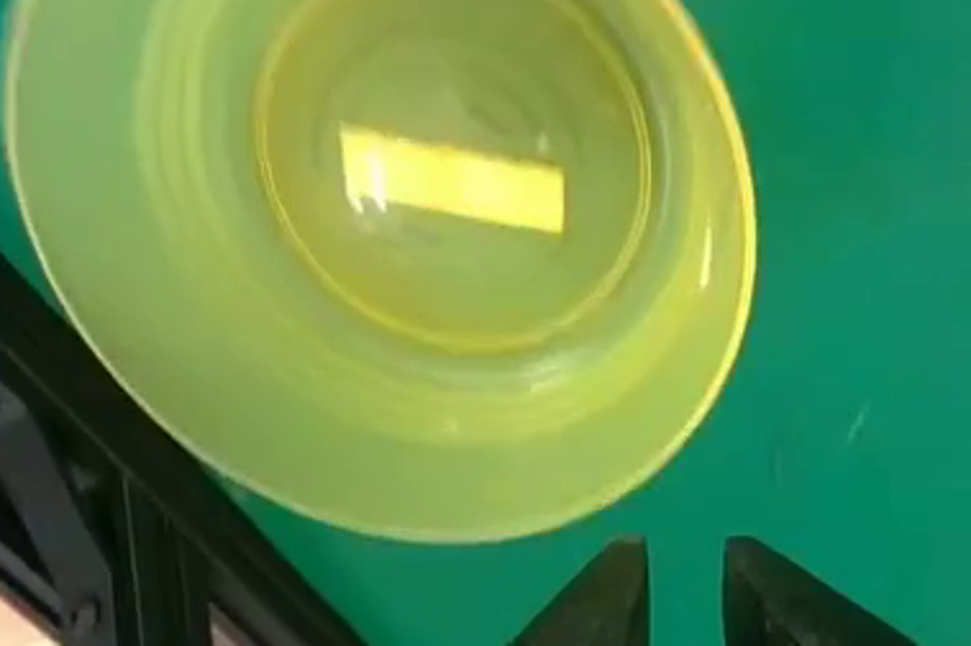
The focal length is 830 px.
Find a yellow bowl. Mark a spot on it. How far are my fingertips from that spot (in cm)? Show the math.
Where the fingertips would meet: pixel (686, 572), depth ≈ 11.0 cm
Yellow bowl: pixel (383, 170), depth ≈ 16.4 cm
Forward = object depth − fingertip depth = 16.4 − 11.0 = 5.4 cm
Right of the fingertips ≈ -5.5 cm
Down from the fingertips ≈ -7.0 cm
Straight-line distance = √(forward² + right² + down²) = √(5.4² + (-5.5)² + (-7.0)²) = 10.4 cm
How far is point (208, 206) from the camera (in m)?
0.16
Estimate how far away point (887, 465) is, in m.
0.22
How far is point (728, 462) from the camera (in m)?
0.22
